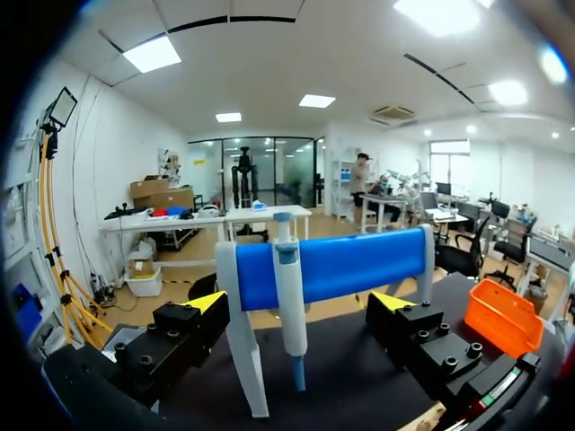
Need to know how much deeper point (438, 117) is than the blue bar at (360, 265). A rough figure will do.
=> ~251 cm
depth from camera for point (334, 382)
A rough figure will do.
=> ~25 cm
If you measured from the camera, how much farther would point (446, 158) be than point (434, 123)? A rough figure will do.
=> ~118 cm
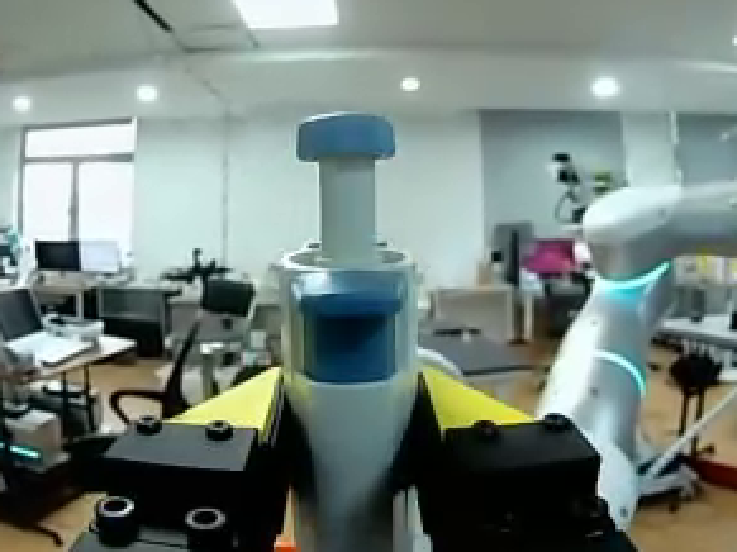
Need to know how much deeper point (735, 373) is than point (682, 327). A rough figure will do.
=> ~128 cm
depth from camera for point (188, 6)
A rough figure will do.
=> ~286 cm
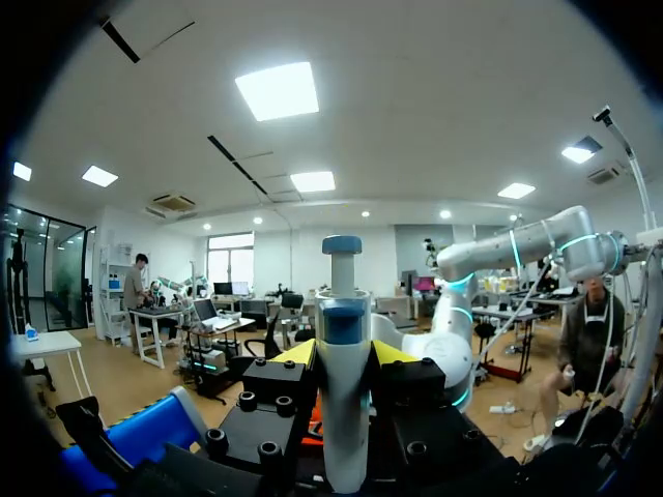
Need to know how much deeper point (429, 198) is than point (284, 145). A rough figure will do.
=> ~172 cm
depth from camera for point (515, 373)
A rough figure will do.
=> ~155 cm
